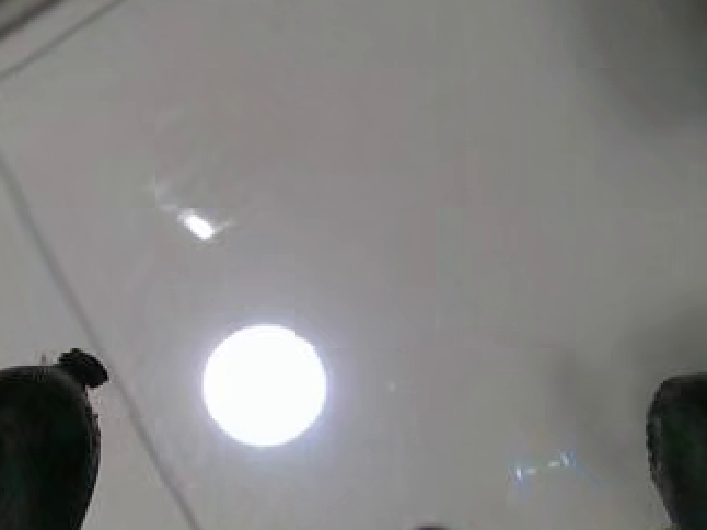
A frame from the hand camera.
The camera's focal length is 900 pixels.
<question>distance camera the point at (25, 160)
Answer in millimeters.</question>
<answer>About 729 millimeters</answer>
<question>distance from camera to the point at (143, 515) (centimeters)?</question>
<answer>About 68.7 centimeters</answer>
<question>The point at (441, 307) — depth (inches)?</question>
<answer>About 26.8 inches</answer>
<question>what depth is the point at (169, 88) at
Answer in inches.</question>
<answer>About 28.5 inches</answer>
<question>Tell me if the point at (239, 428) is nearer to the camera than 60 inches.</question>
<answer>Yes</answer>
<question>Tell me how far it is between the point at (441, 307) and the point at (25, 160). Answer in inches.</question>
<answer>About 14.2 inches</answer>
